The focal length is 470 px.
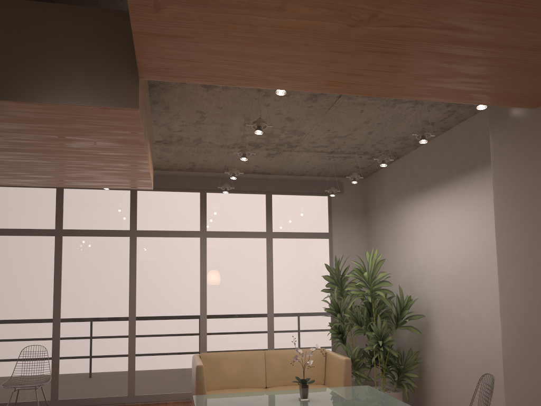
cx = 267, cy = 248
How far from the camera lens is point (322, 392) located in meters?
4.69

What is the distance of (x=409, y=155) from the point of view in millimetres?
6238

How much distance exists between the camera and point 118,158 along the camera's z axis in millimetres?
3600

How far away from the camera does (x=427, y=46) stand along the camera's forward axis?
2323mm

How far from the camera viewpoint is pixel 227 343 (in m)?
6.97

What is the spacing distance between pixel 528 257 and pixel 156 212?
5.11 meters

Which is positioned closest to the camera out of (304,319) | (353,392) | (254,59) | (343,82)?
(254,59)

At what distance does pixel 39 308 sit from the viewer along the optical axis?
21.3ft

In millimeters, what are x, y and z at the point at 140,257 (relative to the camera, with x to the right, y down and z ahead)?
(-1849, 137, 6827)

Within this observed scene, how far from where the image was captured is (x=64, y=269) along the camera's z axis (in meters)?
6.60

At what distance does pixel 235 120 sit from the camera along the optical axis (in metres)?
4.96

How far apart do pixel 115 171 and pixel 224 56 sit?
76.5 inches

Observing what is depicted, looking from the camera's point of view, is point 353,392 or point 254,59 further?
point 353,392

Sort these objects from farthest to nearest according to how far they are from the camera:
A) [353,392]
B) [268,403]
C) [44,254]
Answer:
[44,254] > [353,392] > [268,403]

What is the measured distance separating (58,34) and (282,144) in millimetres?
3512

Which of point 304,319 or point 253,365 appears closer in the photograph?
point 253,365

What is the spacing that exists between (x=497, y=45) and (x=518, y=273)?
166 cm

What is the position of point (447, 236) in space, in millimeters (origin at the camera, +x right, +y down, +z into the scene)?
(2078, -136, 5381)

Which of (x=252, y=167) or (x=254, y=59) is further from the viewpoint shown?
(x=252, y=167)

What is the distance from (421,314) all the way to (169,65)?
4.60 meters

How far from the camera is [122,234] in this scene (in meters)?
6.80

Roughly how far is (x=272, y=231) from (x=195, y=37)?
16.8 ft

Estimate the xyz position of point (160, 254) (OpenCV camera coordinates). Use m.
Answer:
(-1.57, 0.08, 6.89)
